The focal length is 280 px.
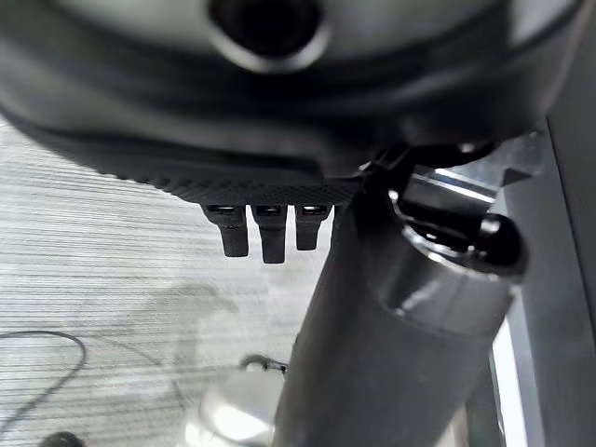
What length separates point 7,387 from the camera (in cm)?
43.1

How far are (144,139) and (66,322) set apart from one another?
0.59 metres

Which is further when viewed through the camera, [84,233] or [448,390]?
[84,233]

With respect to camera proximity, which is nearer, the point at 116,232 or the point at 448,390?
the point at 448,390

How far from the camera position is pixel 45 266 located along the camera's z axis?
47.3 centimetres

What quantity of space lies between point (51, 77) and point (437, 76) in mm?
63

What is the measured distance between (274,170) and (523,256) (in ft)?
0.18

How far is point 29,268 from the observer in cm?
46.5

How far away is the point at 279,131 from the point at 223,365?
0.58m

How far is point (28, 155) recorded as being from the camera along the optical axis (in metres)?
0.48

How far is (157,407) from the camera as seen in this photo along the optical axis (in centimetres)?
49.9

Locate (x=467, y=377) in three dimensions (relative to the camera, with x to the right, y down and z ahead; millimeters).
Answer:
(35, 32, 65)

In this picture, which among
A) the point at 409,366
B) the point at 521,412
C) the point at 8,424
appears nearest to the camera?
the point at 409,366

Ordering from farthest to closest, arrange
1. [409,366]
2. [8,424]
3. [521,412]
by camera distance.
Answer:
[521,412]
[8,424]
[409,366]

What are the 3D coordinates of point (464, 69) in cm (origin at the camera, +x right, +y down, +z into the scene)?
(2.3, -2.6, 4.4)

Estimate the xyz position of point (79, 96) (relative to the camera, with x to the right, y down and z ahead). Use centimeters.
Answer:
(-4.0, -2.4, 4.8)

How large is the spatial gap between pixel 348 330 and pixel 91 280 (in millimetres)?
583

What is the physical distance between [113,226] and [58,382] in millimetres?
267

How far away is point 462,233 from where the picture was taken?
0.190ft

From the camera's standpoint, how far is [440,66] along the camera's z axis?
4.3 cm

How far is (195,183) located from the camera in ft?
0.25

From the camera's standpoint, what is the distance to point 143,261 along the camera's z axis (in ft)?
1.72
